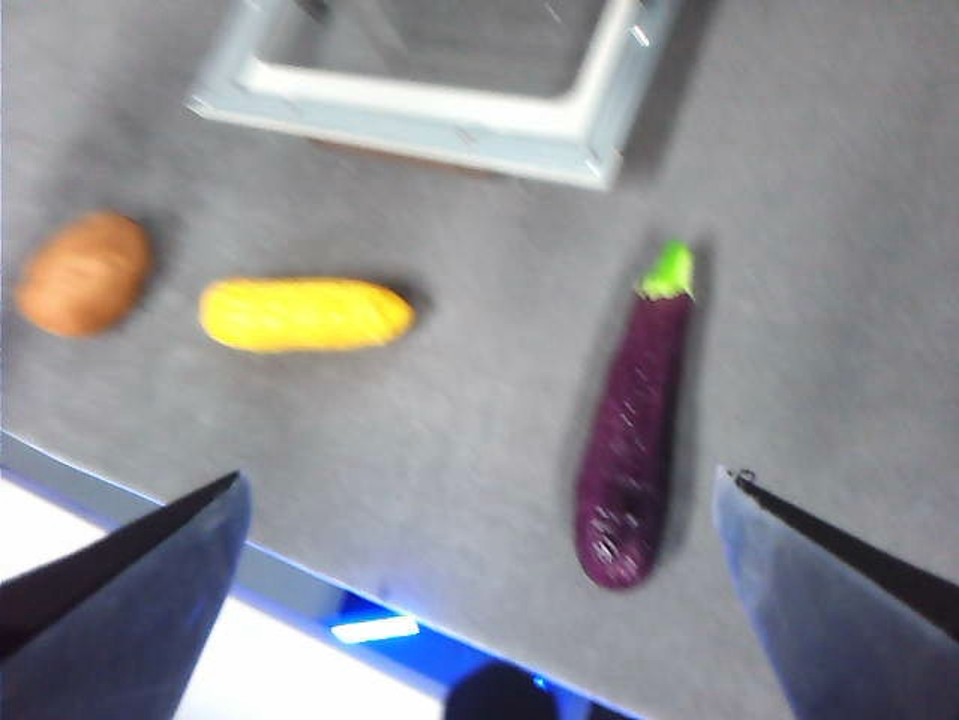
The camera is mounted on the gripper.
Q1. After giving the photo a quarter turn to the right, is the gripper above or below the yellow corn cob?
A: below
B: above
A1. A

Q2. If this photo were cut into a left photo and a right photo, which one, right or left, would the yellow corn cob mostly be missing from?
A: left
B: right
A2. B

